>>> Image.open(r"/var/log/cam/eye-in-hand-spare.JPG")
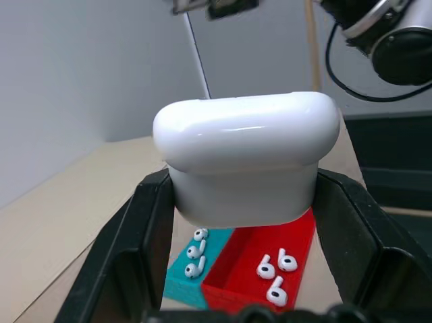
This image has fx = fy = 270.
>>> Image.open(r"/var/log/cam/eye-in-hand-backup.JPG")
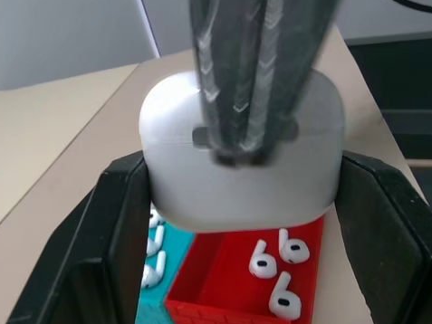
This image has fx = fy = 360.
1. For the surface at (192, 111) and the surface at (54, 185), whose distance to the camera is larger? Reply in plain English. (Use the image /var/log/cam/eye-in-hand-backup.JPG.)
It's the surface at (54, 185).
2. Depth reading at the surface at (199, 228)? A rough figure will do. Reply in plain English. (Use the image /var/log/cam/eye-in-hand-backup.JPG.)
That's 94 millimeters.
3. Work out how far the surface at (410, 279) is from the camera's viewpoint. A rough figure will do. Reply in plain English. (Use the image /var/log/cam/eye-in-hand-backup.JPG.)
It's about 65 millimeters away.
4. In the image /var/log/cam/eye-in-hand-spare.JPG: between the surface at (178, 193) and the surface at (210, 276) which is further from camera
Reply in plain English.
The surface at (210, 276) is the more distant one.
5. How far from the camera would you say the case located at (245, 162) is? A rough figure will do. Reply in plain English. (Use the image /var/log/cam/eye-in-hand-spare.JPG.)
The case located at (245, 162) sits about 73 millimeters away.
